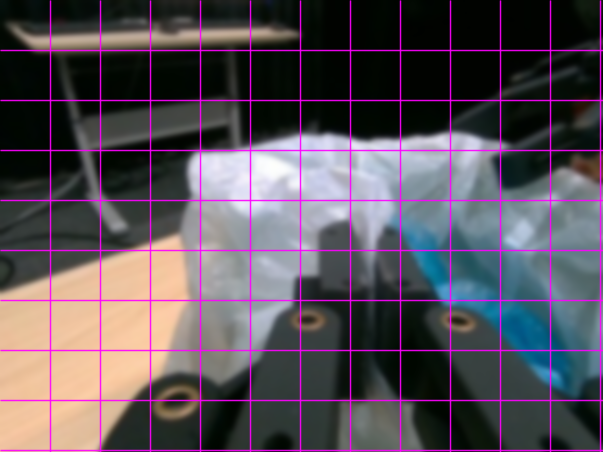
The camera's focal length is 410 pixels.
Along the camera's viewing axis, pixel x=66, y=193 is 2.0 m out.
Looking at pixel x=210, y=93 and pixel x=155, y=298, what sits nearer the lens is pixel x=155, y=298.
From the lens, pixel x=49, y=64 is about 1.9 m away.
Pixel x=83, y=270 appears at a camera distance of 0.5 m.
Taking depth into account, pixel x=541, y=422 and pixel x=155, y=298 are 0.4 m apart.
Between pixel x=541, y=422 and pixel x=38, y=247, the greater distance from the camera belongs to pixel x=38, y=247.
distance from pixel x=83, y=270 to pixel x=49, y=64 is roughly 1.8 m
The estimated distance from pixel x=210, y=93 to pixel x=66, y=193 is 0.9 m.
